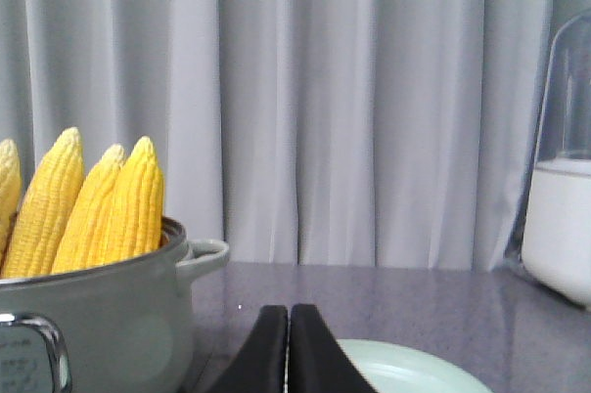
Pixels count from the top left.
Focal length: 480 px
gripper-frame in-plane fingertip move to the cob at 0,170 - Left: 248 millimeters / down: 42 millimeters.
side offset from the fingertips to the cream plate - Right: 118 millimeters.
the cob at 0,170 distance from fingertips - 404 millimeters.
